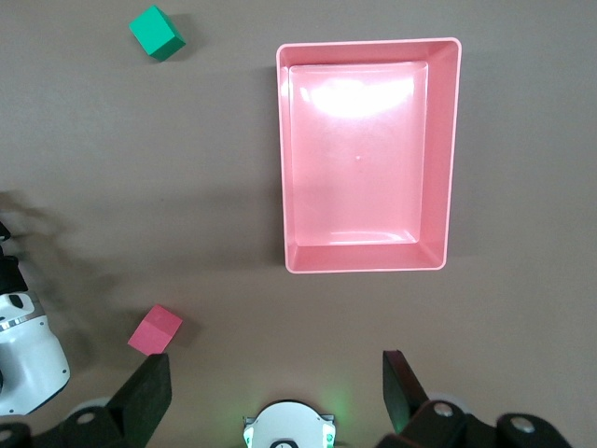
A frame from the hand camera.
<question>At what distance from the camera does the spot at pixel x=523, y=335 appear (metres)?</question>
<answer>Around 0.684 m</answer>
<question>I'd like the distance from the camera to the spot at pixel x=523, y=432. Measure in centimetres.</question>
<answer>Around 9.1 cm</answer>
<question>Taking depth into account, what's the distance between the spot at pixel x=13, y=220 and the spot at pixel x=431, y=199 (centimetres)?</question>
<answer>Around 72.8 cm</answer>
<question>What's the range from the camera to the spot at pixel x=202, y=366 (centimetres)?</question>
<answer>Around 71.7 cm</answer>
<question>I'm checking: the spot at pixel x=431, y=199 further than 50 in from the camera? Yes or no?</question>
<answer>No</answer>
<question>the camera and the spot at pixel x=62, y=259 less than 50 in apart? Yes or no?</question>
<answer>Yes</answer>
